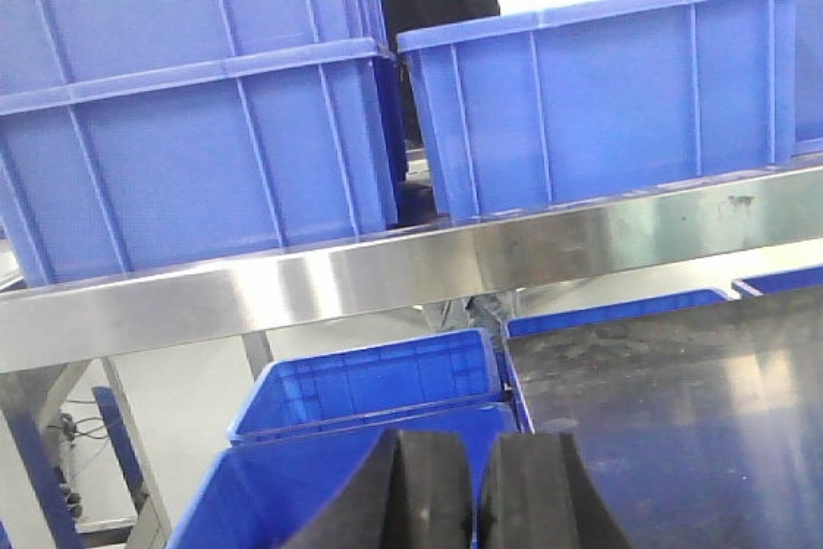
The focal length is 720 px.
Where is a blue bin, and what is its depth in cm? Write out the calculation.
Position in the image: (611, 96)
Endpoints: (422, 127), (793, 68)
Apparent size = √((793 − 422)² + (127 − 68)²) = 376 px
Physical size ≈ 32.1 cm
Depth = focal length × physical size ÷ apparent size = 720 × 32.1 ÷ 376 = 61.5 cm
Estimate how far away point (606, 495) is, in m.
0.389
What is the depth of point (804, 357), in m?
0.507
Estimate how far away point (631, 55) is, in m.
0.611
